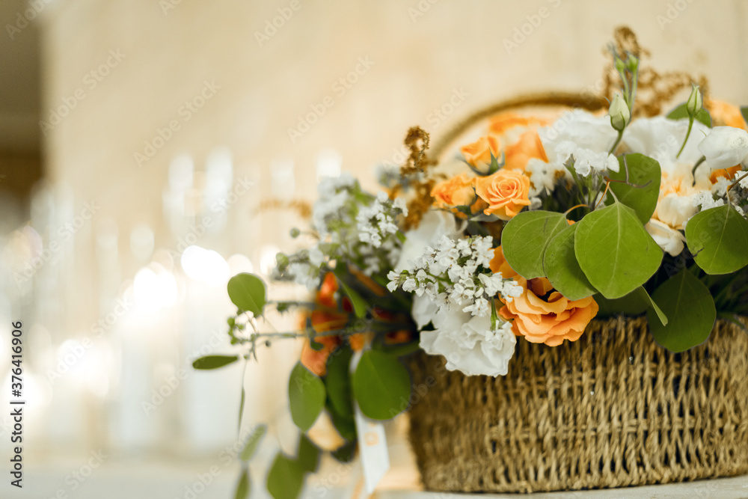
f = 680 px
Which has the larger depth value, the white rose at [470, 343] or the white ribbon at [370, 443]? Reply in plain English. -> The white ribbon.
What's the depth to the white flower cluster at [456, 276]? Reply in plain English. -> I'd estimate 42.6 centimetres.
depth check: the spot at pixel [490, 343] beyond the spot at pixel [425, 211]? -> no
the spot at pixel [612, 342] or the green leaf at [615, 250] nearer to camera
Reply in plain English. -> The green leaf at [615, 250] is closest.
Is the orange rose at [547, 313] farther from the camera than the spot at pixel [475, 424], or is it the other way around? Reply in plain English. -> Farther: the spot at pixel [475, 424]
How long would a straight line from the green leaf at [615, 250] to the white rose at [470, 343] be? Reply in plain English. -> roughly 11.0 centimetres
